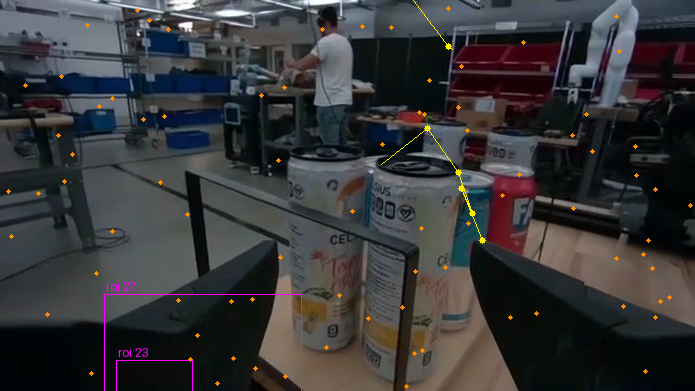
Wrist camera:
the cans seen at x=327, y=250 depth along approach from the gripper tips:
12.0 centimetres
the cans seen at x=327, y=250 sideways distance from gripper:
left: 2.6 centimetres
